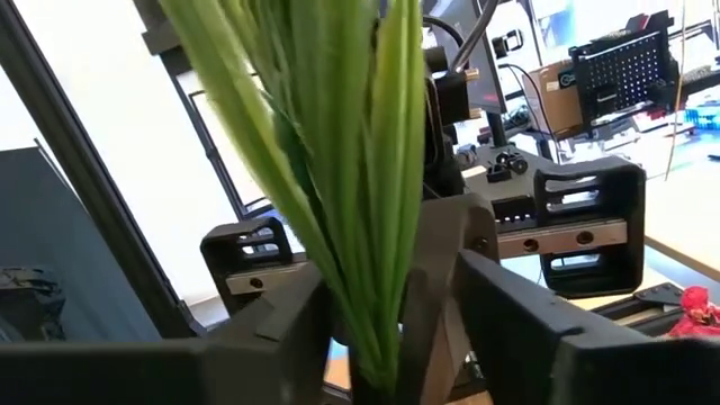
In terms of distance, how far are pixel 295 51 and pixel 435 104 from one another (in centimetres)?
10.0

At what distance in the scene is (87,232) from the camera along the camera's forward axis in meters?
2.283

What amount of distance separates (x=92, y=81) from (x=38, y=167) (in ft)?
2.934

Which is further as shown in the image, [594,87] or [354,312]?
[594,87]

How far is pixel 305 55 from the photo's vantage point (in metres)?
0.067

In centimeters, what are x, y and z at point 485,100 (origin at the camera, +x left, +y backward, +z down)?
(-30.2, -92.2, -25.9)

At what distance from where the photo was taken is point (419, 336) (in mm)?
96

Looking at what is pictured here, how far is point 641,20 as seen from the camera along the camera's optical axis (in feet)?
5.896

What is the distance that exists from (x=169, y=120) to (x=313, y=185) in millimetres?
3228

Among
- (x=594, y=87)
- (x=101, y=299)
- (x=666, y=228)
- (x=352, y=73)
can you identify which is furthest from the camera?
(x=101, y=299)

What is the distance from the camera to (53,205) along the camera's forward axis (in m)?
2.142

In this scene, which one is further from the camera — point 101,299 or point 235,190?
point 235,190

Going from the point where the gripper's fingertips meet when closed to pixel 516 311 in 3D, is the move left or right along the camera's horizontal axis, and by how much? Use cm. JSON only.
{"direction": "right", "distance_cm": 1.9}

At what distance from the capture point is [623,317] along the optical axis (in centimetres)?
57.7

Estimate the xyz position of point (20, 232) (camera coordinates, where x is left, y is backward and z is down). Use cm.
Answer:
(180.2, -189.0, 15.2)

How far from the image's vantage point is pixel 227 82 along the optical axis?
6.2 cm

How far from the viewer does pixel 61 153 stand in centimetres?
44.2

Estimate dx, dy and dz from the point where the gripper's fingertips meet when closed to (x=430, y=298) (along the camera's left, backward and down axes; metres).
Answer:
(-0.008, 0.004, 0.009)

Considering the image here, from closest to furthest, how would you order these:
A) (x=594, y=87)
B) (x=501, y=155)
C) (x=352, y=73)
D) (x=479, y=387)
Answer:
(x=352, y=73) → (x=479, y=387) → (x=501, y=155) → (x=594, y=87)

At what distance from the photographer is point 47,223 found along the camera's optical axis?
6.726 feet

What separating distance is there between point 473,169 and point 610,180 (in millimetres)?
1019

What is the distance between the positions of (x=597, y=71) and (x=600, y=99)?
0.146 m

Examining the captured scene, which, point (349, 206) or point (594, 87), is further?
point (594, 87)

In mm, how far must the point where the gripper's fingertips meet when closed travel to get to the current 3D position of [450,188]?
71

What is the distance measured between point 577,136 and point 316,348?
2.339 meters

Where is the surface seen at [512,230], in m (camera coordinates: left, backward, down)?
(-0.060, -0.149, 0.011)

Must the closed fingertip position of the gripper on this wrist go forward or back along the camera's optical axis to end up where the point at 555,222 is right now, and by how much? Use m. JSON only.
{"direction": "forward", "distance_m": 0.037}
